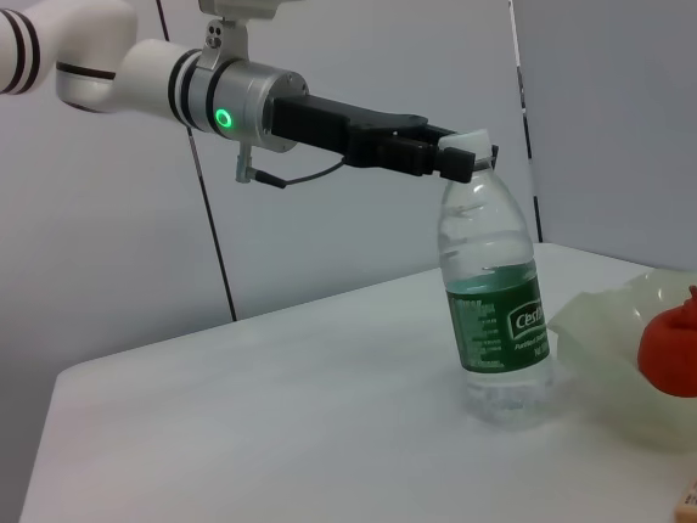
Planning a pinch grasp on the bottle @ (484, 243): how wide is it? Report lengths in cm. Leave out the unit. 5.8
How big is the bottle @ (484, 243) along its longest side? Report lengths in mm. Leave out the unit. 187
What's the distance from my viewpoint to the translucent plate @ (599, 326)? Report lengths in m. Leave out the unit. 0.522
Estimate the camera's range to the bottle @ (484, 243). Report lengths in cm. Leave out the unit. 45.3
